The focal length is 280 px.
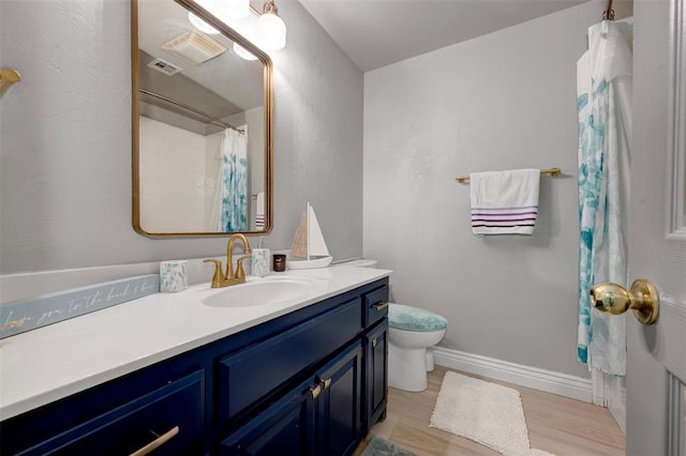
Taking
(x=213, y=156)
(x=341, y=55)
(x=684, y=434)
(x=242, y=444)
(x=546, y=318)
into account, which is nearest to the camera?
(x=684, y=434)

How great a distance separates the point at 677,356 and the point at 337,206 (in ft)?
5.82

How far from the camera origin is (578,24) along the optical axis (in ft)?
5.44

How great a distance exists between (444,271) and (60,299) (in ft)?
6.53

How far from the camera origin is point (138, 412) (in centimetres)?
47

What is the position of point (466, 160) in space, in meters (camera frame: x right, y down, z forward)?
(0.87, -0.48, 1.98)

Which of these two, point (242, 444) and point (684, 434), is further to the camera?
point (242, 444)

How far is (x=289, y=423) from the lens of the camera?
0.80 m

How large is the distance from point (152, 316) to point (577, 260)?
6.91 ft

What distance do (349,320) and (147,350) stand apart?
0.72m

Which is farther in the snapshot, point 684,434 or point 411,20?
point 411,20

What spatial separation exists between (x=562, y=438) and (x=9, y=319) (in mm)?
2086

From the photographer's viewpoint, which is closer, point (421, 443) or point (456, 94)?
point (421, 443)

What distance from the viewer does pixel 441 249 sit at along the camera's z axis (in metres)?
2.07

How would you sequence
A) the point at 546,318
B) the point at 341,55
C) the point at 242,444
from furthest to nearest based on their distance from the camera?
the point at 341,55 → the point at 546,318 → the point at 242,444

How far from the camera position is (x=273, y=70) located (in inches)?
58.4

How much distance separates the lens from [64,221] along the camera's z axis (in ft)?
2.53

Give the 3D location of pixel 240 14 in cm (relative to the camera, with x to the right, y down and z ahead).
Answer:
(-42, -89, 117)

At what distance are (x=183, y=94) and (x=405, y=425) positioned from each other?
6.00ft

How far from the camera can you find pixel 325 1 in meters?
1.65

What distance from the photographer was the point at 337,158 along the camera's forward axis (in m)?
2.04

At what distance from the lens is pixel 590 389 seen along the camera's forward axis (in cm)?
164

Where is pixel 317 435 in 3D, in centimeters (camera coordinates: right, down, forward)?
(-8, 68, 91)
